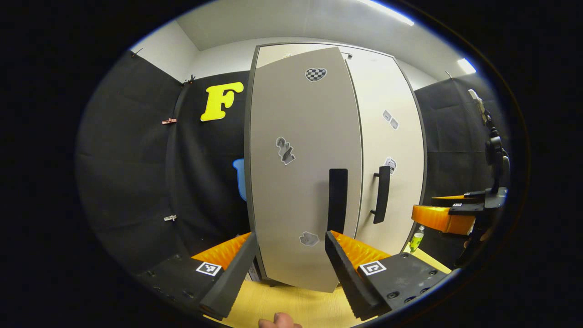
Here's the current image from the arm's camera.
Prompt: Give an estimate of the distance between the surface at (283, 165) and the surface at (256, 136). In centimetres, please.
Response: 10.9 cm.

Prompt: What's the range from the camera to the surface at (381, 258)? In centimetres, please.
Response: 7.2 cm.

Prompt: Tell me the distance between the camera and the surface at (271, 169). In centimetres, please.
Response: 32.1 cm.

